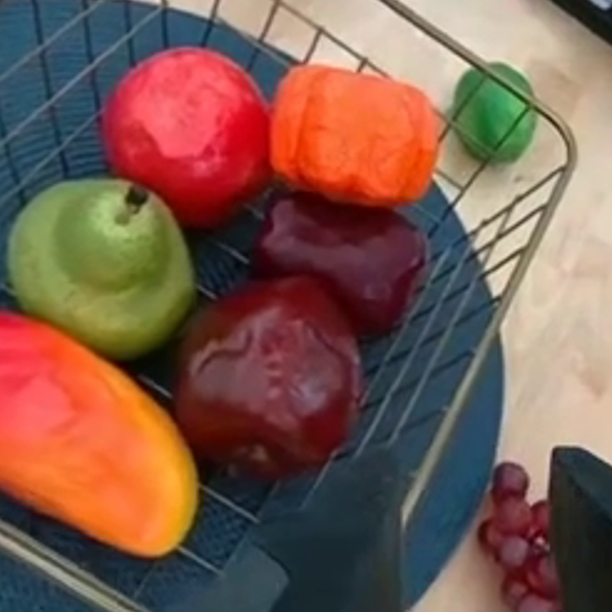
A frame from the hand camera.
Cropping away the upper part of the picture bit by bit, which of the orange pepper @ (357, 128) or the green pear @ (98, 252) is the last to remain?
the green pear
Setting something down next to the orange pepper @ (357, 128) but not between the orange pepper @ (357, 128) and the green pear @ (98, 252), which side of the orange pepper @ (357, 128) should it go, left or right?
right
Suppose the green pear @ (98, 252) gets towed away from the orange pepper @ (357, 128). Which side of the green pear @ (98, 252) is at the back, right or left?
right
